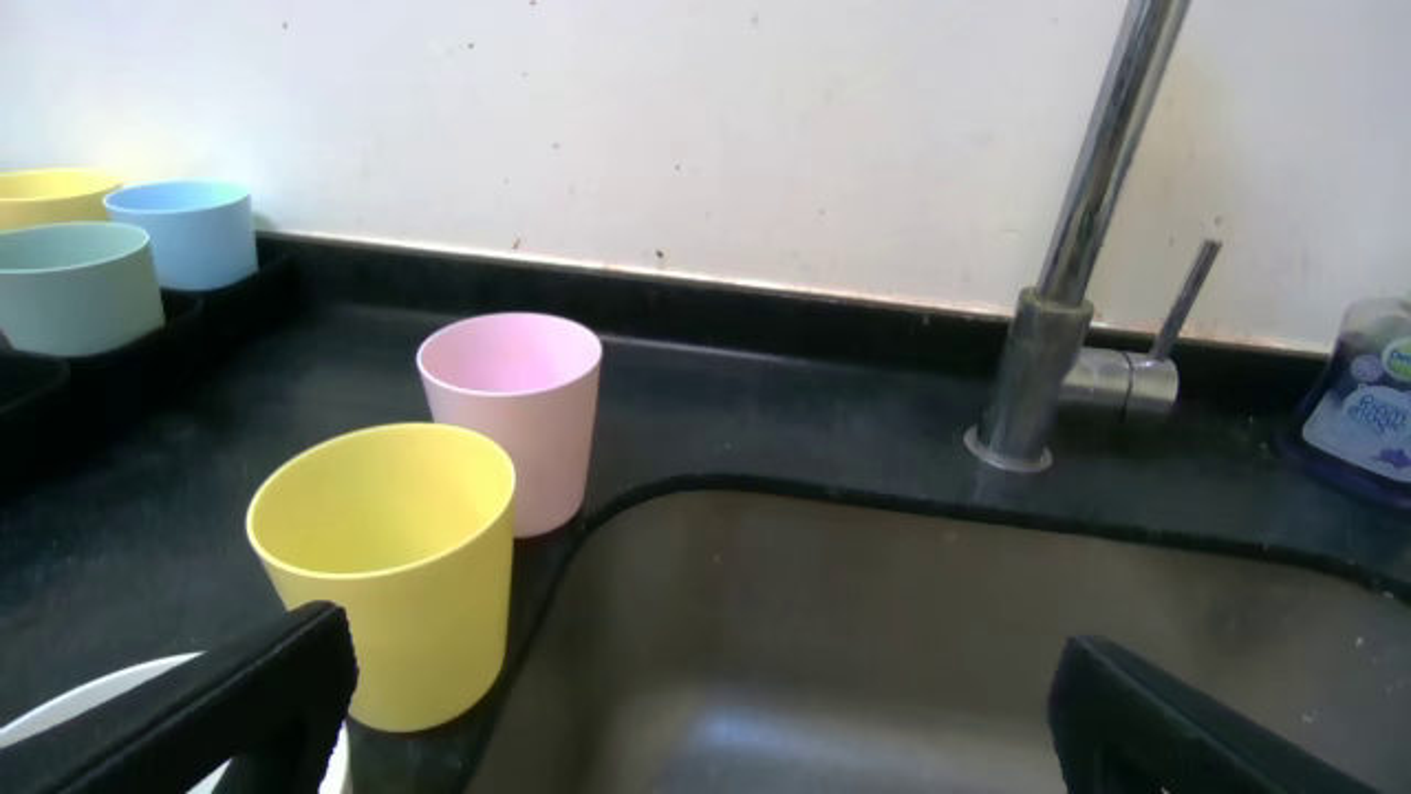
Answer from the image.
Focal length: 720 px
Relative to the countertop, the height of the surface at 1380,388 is 0.058 metres.
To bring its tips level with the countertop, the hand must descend 0.149 metres.
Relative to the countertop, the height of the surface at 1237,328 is 0.049 metres.
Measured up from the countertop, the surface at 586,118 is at 0.138 metres.
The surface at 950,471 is 0.000 metres above the countertop.
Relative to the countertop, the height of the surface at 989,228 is 0.096 metres.
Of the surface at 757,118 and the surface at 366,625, the surface at 366,625 is lower.
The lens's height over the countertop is 0.230 metres.
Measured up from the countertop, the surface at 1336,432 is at 0.026 metres.
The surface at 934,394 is 0.000 metres above the countertop.
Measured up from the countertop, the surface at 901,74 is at 0.178 metres.
